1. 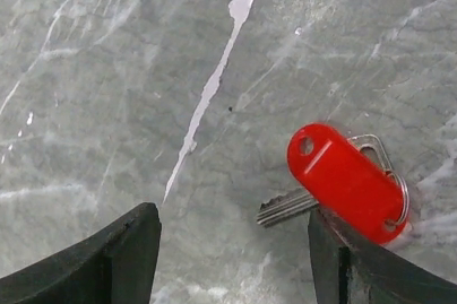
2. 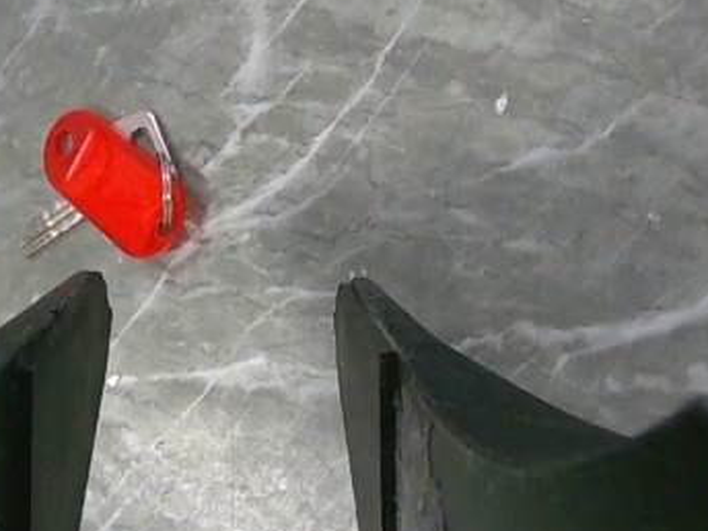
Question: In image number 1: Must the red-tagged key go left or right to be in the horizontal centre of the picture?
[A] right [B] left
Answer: [B]

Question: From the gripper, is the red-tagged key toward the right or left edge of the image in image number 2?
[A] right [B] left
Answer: [B]

